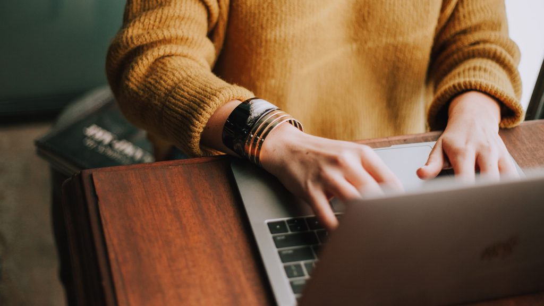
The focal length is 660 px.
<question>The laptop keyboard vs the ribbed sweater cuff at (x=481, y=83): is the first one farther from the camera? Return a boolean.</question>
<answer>False</answer>
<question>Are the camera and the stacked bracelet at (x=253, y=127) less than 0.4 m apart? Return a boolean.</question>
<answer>False</answer>
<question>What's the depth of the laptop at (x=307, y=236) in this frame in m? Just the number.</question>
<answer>0.555</answer>
